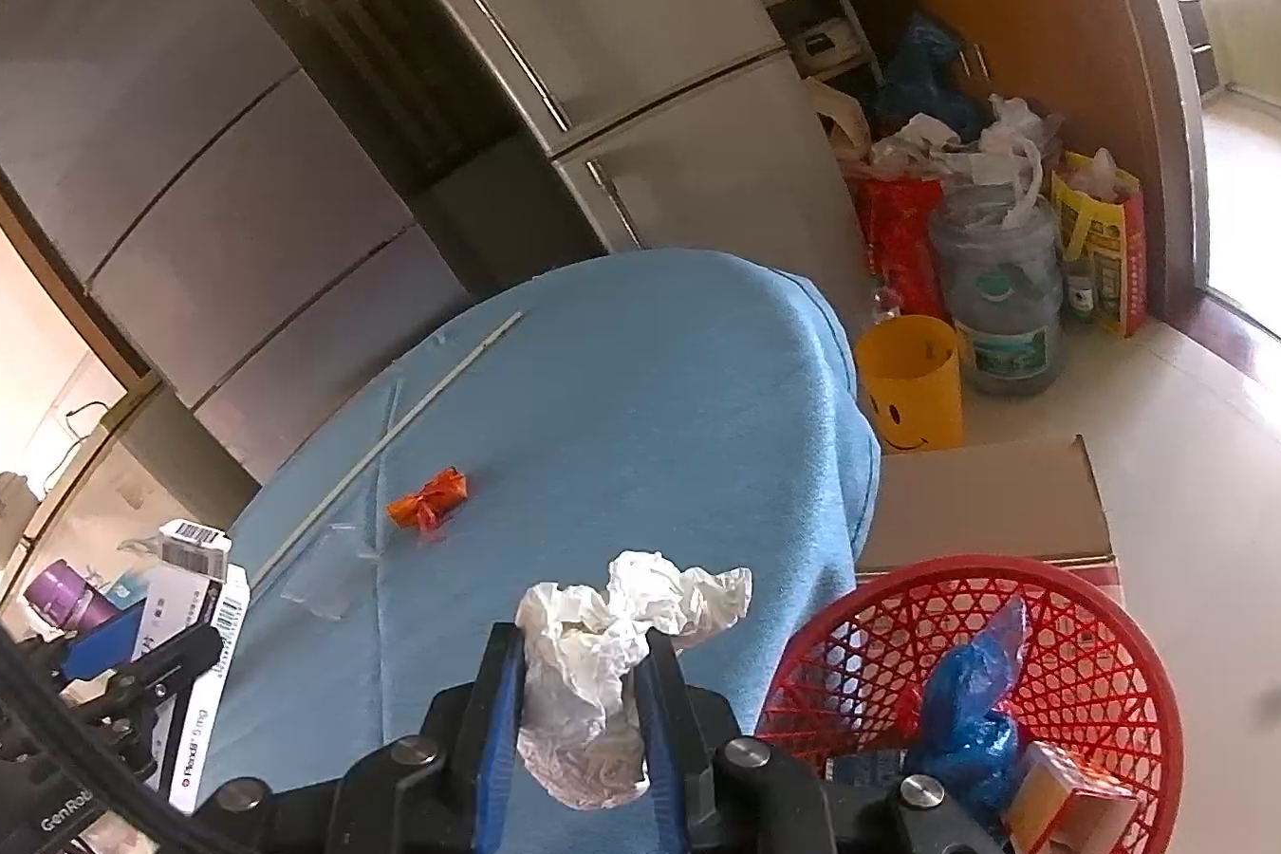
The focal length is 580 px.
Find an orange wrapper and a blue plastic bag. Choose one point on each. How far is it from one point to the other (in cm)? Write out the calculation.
Orange wrapper: at (431, 500), depth ≈ 46.9 cm
Blue plastic bag: at (967, 711), depth ≈ 21.3 cm
Difference across the image ≈ 31.6 cm
Depth difference = 46.9 - 21.3 = 25.6 cm
Total distance = √(difference across the image² + depth difference²) = √(31.6² + 25.6²) = 40.7 cm
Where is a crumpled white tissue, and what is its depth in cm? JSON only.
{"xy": [611, 673], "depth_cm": 11.5}
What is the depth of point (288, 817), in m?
0.06
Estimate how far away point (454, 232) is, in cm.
150.3
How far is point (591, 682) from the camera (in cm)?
11.3
